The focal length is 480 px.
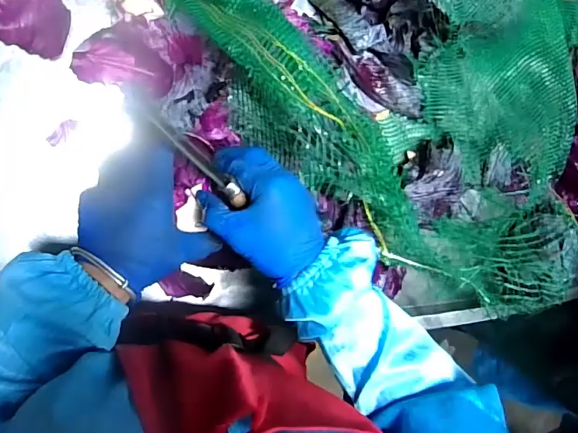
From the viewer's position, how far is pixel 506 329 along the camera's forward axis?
35.78 inches

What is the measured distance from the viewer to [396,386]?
0.371 m

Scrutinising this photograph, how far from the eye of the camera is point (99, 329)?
1.046 ft

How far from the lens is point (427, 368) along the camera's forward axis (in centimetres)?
37.6

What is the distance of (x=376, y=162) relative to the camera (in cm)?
50.5

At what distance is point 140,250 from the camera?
1.176 ft

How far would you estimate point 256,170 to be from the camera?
0.384 m

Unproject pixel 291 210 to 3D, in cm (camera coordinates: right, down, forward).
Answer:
(0.2, -0.5, 37.9)

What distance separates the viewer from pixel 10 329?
29.4 centimetres

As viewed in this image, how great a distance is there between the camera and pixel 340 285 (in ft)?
1.193
